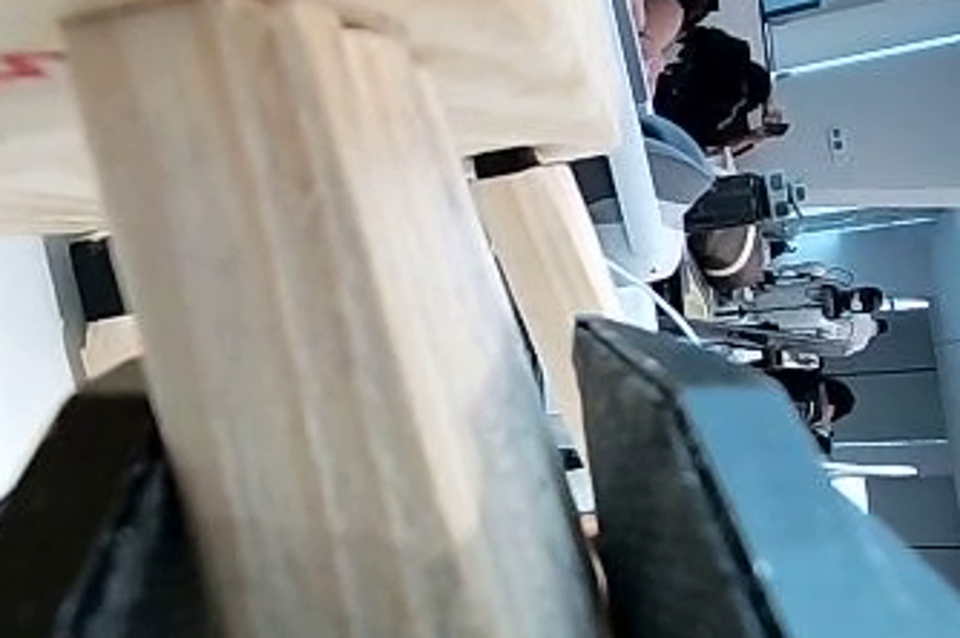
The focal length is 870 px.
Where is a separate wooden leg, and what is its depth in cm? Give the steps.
Pixel: (334, 352)
Opposite edges: (192, 520), (541, 424)
Apparent size = sqrt((541 - 192)**2 + (520 - 424)**2) = 362 px
Actual size ~ 2.9 cm
Distance from the camera = focal length * actual size / apparent size = 870 * 2.9 / 362 = 7.0 cm
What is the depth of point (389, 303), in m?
0.065
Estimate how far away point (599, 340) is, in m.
0.084
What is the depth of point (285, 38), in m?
0.064
